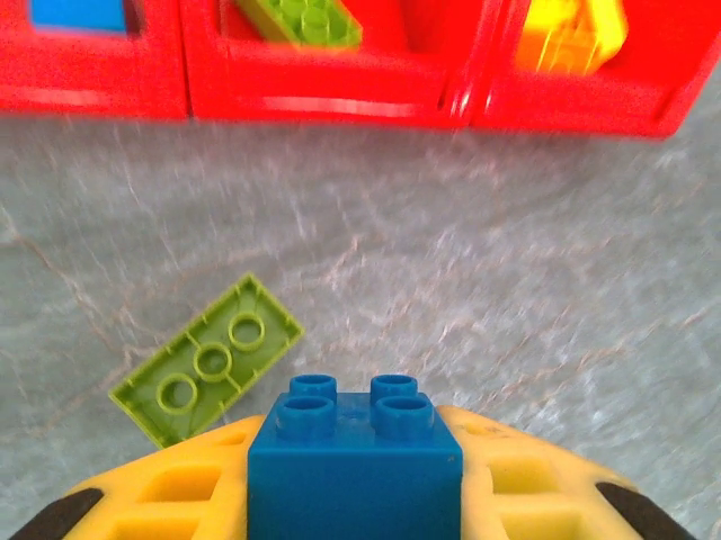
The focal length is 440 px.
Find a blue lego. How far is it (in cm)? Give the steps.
Pixel: (354, 450)
Edge pixels: (248, 457), (463, 457)
Apparent size = 463 - 248 = 215 px
Actual size: about 3.2 cm
Depth = focal length * actual size / apparent size = 440 * 3.2 / 215 = 6.5 cm
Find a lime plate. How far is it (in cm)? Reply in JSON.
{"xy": [208, 358], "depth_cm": 16.1}
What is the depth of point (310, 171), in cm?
21.0
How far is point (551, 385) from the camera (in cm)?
21.3
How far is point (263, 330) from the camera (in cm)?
16.5
